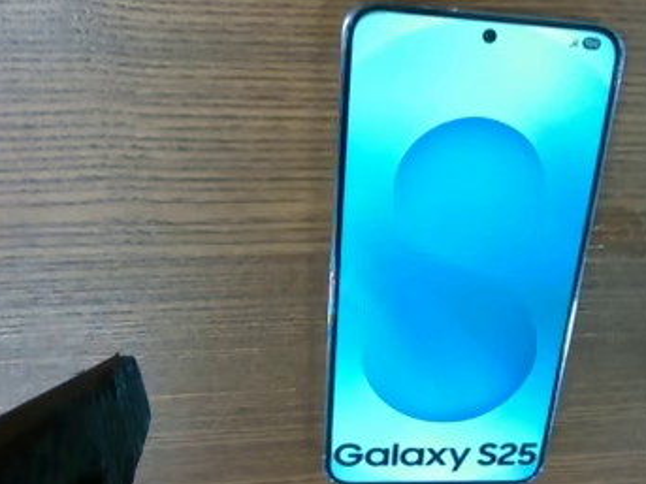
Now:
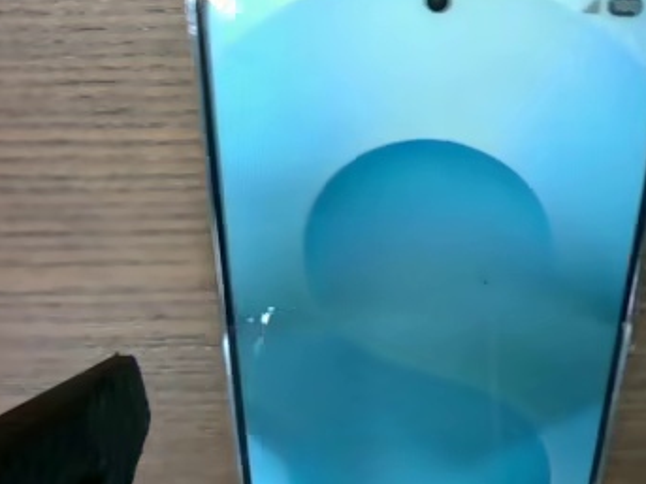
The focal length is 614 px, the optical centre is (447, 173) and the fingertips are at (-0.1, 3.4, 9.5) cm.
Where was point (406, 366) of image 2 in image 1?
[450, 268]
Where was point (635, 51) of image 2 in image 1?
[596, 70]
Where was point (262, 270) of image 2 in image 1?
[365, 203]
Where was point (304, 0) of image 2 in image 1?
[413, 34]
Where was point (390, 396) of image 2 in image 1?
[439, 289]
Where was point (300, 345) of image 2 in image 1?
[385, 250]
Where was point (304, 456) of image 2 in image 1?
[376, 331]
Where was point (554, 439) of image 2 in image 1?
[540, 317]
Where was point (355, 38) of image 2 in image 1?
[440, 57]
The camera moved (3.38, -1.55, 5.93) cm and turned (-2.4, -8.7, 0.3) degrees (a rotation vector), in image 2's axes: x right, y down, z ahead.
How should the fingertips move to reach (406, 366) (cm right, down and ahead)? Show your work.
Match in image 1: (450, 268)
Lens distortion: small
With the camera's turn undone = (450, 268) rotated by (2.4, 8.7, -0.3) degrees = (544, 243)
Parallax in x = 544 - 406 = 138 px
Pixels from centre = 544 - 447 = 97 px
Depth = (focal length * move right - pixels from centre * move ahead) / parallax = (614 * 3.38 - 97 * 5.93) / 138 = (2075.32 - 575.21) / 138 = 1500.11 / 138 = 10.9 cm
Right of the camera = (x - centre x) * depth / focal length = (406 - 447) * 10.9 / 614 = -0.7 cm
Down from the camera = (y - centre y) * depth / focal length = (366 - 173) * 10.9 / 614 = 3.4 cm
From the fingertips = (right, down, depth) - fingertips = (-0.7, 3.4, 10.9) - (-0.1, 3.4, 9.5) = (-0.6, 0.0, 1.4) cm
Would the fingertips close on that exact spot? maybe
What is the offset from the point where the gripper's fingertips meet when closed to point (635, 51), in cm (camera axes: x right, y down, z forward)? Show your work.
Match in image 1: (596, 70)
Lens distortion: small
With the camera's turn undone = (596, 70) rotated by (2.4, 8.7, -0.3) degrees = (700, 36)
Parallax in x = 700 - 635 = 65 px
Pixels from centre = 700 - 447 = 253 px
Depth = (focal length * move right - pixels from centre * move ahead) / parallax = (614 * 3.38 - 253 * 5.93) / 65 = (2075.32 - 1500.29) / 65 = 575.03 / 65 = 8.8 cm
Right of the camera = (x - centre x) * depth / focal length = (635 - 447) * 8.8 / 614 = 2.7 cm
Down from the camera = (y - centre y) * depth / focal length = (51 - 173) * 8.8 / 614 = -1.7 cm
From the fingertips = (right, down, depth) - fingertips = (2.7, -1.7, 8.8) - (-0.1, 3.4, 9.5) = (2.8, -5.1, -0.7) cm
Would the fingertips close on that exact spot? no
